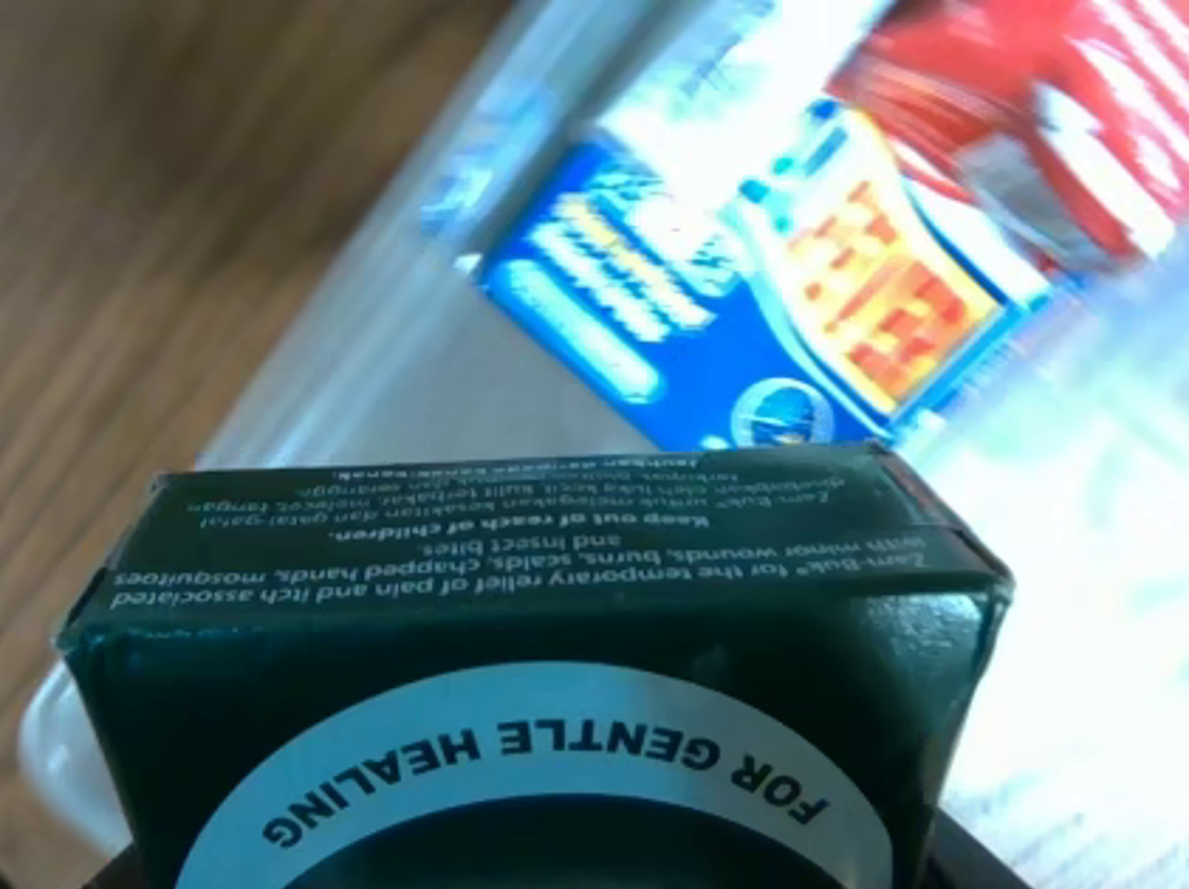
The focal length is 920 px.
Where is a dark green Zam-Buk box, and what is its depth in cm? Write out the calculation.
Position in the image: (526, 706)
Edges: (97, 730), (958, 730)
Size in the image = 958 − 97 = 861 px
Real size ≈ 5.8 cm
Distance = focal length × real size / size in the image = 920 × 5.8 / 861 = 6.2 cm
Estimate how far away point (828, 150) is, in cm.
19.6
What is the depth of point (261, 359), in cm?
25.7
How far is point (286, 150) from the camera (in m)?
0.24
